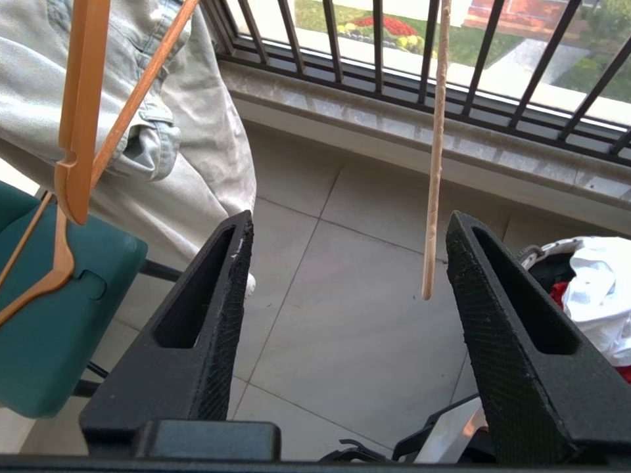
Prompt: From this vantage point, how far off is point [487, 201] (meters)? Format: JSON
Response: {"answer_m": 1.42}

Prompt: Estimate depth: point [296, 445]. Answer in meters. Format: JSON
Response: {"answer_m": 1.33}

Prompt: Judge whether point [389, 416] lies more than 0.6 metres away from the camera. Format: JSON
Response: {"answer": true}

